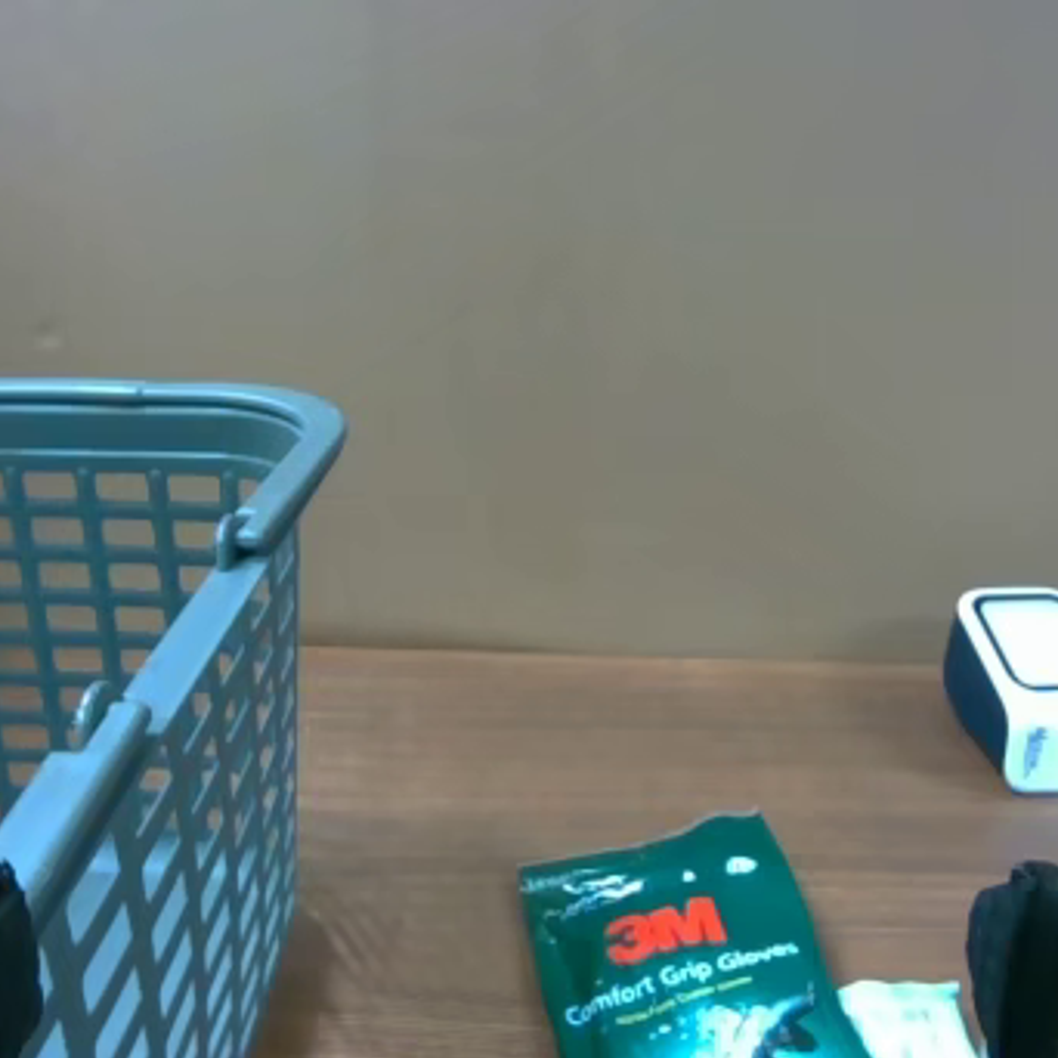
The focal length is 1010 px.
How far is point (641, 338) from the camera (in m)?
0.684
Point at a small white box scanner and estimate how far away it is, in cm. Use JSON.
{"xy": [1034, 682], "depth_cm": 62.9}
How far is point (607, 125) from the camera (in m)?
0.627
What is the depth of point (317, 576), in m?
0.784
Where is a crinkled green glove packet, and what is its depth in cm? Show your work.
Location: (691, 1003)
Edge pixels: (555, 1031), (821, 960)
Span in the image = sqrt((821 - 555)^2 + (1031 - 960)^2) = 275 px
Actual span ≈ 12.6 cm
Distance = focal length * actual span / span in the image = 1010 * 12.6 / 275 = 46.3 cm
